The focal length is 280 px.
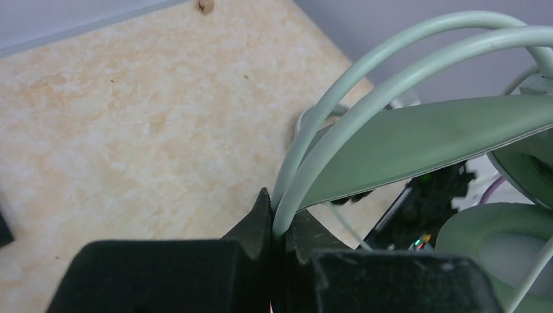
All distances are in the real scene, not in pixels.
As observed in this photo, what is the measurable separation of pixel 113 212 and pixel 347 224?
1.436 ft

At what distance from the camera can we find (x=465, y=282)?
3.3cm

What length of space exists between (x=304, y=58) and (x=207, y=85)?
0.281 metres

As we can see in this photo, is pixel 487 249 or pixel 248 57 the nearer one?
pixel 487 249

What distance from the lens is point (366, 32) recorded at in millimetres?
794

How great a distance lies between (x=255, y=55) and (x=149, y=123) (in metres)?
0.314

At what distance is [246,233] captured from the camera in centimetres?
8.4

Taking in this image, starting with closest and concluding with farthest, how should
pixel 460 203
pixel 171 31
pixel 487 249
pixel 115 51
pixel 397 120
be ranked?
pixel 397 120 < pixel 487 249 < pixel 460 203 < pixel 115 51 < pixel 171 31

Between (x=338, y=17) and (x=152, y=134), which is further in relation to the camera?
(x=338, y=17)

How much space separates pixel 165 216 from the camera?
0.491m

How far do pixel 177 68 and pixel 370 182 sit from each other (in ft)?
2.000

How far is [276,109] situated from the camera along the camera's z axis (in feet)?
2.159

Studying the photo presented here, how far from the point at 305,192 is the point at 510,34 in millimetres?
78

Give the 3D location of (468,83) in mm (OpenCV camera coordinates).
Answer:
(461, -179, 686)

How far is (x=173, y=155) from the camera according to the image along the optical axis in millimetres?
538

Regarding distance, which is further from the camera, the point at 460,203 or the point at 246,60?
the point at 246,60

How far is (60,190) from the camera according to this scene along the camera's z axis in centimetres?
45.4

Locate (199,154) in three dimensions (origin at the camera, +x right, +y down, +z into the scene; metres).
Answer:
(-0.162, -0.005, 0.556)

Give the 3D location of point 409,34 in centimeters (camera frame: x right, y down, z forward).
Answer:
(4.5, -4.3, 9.8)

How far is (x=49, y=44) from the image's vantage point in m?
0.544

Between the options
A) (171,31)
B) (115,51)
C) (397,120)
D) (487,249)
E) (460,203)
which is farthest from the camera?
(171,31)

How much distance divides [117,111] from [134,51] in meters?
0.153

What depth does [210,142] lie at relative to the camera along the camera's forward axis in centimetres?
57.3
